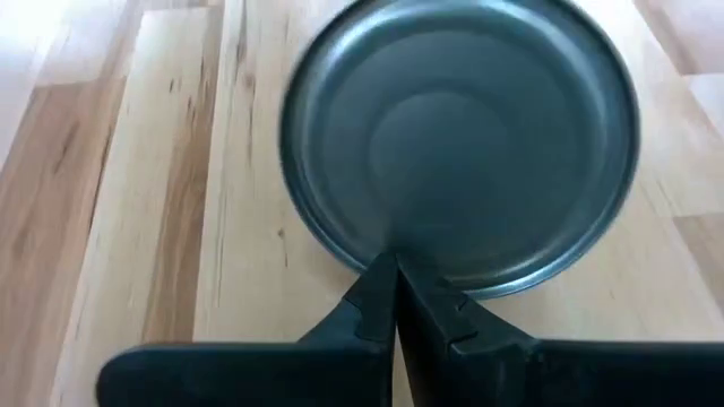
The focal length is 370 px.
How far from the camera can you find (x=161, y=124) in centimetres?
16.0

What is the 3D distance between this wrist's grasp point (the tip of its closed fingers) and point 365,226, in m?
0.02

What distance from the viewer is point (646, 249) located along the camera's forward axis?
13.2 centimetres

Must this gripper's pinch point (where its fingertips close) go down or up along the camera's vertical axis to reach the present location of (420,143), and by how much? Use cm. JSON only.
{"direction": "up", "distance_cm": 3.8}

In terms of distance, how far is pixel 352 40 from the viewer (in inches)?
4.29

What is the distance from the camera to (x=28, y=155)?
0.15 metres

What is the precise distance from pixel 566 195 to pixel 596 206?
0.034 ft

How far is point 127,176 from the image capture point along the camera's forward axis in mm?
149

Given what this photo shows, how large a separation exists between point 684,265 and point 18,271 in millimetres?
240

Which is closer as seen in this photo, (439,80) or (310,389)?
(310,389)

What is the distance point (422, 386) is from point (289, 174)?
73 mm

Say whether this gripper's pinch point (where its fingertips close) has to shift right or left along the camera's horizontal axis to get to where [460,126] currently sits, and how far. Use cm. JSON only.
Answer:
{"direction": "right", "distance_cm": 1.9}

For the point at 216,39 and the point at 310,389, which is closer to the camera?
the point at 310,389

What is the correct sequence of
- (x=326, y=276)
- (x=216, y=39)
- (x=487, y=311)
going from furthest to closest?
(x=216, y=39), (x=326, y=276), (x=487, y=311)

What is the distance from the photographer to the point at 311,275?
0.13 metres

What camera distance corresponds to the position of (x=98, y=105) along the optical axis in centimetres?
16.5

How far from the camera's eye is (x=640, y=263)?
13.0cm

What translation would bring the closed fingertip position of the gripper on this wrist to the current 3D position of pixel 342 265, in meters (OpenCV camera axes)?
(-0.018, 0.002, 0.021)

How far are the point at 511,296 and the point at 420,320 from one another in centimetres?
6.5

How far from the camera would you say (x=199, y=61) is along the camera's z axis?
0.580ft

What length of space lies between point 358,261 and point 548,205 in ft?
0.20

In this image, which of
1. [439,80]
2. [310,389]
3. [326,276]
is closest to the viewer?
[310,389]

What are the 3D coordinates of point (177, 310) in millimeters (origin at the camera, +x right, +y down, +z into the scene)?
(-64, 35, 125)

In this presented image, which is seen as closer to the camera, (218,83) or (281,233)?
(281,233)

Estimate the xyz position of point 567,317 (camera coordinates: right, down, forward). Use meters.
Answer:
(0.068, 0.037, 0.122)

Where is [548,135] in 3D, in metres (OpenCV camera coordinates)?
(0.056, -0.022, 0.110)

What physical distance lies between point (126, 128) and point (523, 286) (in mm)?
172
